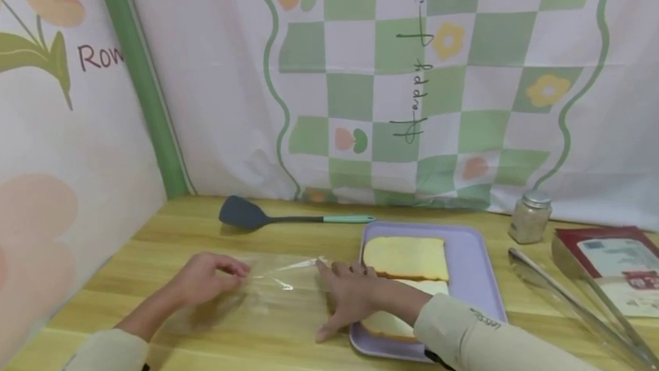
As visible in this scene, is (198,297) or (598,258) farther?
(598,258)

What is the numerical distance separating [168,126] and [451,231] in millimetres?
619

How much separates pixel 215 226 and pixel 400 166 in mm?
409

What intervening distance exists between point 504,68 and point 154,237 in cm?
73.5

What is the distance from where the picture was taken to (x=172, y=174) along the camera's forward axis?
32.75 inches

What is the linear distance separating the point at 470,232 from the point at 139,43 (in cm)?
72.5

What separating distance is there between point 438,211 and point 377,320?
34.6 centimetres

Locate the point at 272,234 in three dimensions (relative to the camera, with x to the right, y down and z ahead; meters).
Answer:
(-0.115, 0.111, 0.748)

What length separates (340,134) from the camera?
678 mm

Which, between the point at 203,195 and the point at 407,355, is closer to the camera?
the point at 407,355

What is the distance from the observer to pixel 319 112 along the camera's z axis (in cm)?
67.4

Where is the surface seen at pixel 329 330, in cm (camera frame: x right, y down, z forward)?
(0.0, 22.7, 52.1)

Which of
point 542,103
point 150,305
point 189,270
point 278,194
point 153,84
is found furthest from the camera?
point 278,194

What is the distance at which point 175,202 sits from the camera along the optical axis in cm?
84.7

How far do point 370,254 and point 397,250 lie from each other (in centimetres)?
5.0

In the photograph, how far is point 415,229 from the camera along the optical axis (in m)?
0.725

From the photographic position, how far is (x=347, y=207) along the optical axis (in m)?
0.825

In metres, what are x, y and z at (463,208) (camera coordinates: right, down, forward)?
(0.286, 0.053, 0.800)

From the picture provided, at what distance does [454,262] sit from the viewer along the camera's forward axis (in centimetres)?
63.4

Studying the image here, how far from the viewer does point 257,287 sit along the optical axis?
0.626 metres

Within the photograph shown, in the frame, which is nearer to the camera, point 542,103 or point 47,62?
point 47,62

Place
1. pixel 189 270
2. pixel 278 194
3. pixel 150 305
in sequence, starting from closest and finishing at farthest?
pixel 150 305
pixel 189 270
pixel 278 194

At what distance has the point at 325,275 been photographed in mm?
564
